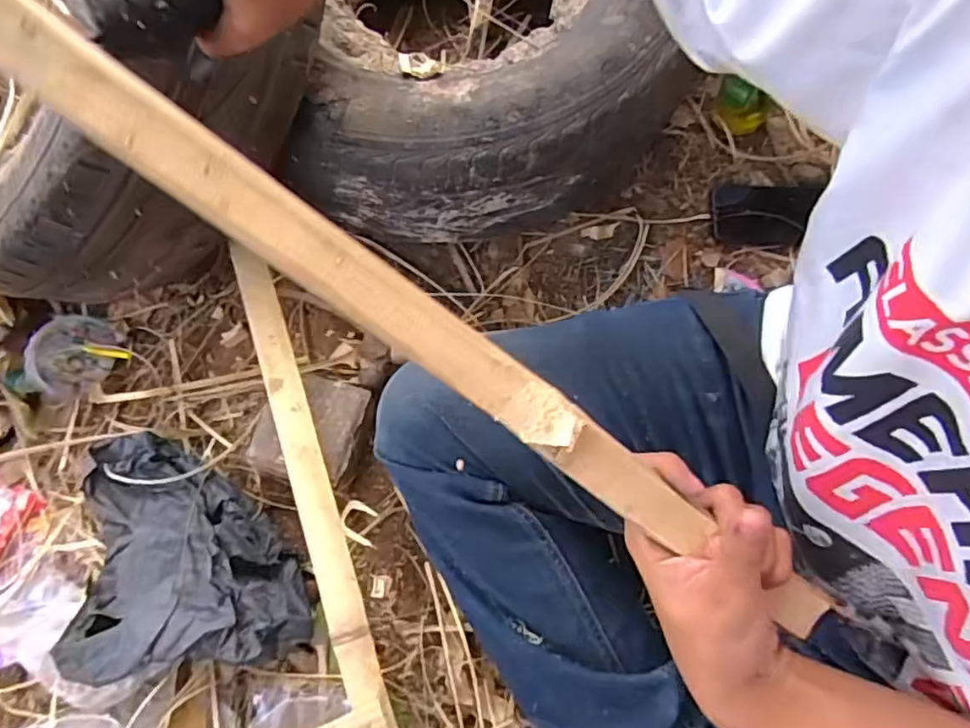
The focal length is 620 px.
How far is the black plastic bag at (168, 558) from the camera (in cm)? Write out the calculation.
Endpoints: (60, 638), (313, 636)
Physical size ≈ 24.0 cm
Apparent size = √((313 − 60)² + (638 − 636)²) = 253 px
Distance = focal length × physical size ÷ apparent size = 620 × 24.0 ÷ 253 = 58.8 cm
